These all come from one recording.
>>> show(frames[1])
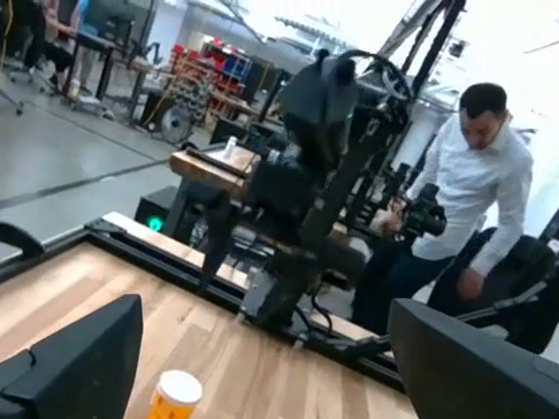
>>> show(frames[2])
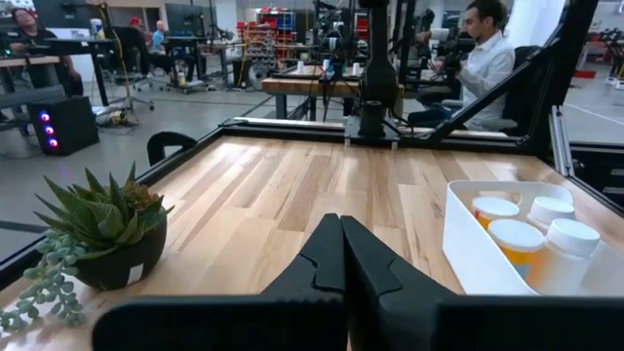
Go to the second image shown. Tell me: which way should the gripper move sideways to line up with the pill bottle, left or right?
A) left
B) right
B)

